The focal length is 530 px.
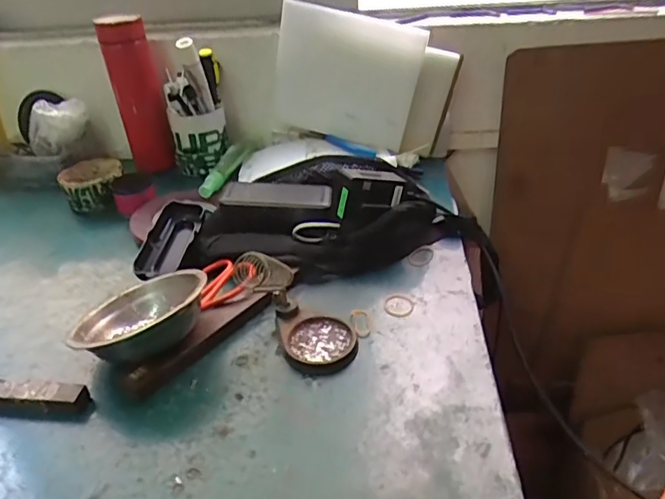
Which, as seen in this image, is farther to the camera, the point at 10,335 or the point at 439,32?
the point at 439,32

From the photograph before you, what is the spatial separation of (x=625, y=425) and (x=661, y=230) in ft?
1.207

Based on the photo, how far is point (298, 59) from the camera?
0.739m

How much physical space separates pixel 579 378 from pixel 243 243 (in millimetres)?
689

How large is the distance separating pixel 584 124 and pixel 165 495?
758 mm

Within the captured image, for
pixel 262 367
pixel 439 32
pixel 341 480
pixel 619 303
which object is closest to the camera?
pixel 341 480

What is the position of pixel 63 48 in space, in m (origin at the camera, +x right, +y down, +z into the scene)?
(-0.387, -0.289, 0.767)

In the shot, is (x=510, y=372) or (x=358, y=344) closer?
(x=358, y=344)

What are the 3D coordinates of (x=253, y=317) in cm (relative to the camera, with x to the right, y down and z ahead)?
(-7.9, 6.9, 53.6)

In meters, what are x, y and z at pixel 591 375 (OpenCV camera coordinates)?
(0.461, 0.223, 0.948)

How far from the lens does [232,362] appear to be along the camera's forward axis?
0.488 m

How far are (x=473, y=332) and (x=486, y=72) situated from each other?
1.388ft

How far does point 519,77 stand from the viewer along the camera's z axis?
71.8 centimetres

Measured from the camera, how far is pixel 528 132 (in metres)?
0.783

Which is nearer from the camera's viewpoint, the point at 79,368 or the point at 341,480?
the point at 341,480

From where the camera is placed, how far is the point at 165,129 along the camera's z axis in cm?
75.6

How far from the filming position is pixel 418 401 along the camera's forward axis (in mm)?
437

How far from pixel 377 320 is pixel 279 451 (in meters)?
0.166

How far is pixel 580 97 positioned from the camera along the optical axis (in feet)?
2.526

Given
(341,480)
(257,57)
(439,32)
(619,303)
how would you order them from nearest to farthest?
(341,480), (439,32), (257,57), (619,303)

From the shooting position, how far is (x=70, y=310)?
1.827 feet

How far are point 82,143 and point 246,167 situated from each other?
0.879 ft

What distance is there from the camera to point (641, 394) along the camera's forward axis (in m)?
0.916
